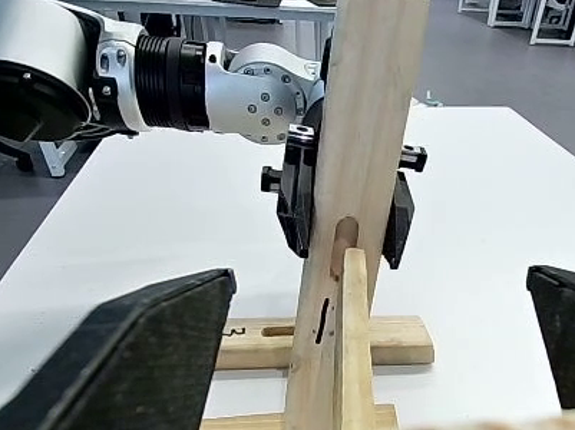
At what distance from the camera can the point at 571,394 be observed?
0.069 metres

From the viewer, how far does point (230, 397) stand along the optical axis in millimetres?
301

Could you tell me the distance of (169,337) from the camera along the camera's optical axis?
7.7cm

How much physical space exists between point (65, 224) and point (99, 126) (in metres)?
0.226

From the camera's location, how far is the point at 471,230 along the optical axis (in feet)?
1.517

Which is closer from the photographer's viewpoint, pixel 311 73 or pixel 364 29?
pixel 364 29

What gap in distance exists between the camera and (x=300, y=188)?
0.667 ft

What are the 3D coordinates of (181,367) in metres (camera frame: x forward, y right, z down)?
(0.080, -0.019, 0.027)

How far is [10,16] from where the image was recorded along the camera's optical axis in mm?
282

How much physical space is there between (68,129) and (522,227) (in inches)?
17.06

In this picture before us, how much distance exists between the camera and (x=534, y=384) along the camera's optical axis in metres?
0.282

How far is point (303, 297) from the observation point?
0.205 metres

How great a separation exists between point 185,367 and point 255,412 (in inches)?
9.17

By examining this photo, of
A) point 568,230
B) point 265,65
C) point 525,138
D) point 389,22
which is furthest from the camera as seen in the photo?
point 525,138

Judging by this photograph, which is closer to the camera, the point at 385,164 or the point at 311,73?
the point at 385,164

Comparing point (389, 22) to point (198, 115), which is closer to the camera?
point (389, 22)

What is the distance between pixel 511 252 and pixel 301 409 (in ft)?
1.030

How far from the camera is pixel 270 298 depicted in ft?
1.270

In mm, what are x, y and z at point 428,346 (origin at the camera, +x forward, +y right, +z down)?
(302, 103, 97)

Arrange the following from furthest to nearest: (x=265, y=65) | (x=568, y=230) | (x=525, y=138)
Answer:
(x=525, y=138) > (x=568, y=230) > (x=265, y=65)

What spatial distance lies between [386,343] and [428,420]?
0.060 meters

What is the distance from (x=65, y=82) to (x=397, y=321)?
262 mm

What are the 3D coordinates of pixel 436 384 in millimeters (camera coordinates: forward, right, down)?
(292, 106, 123)
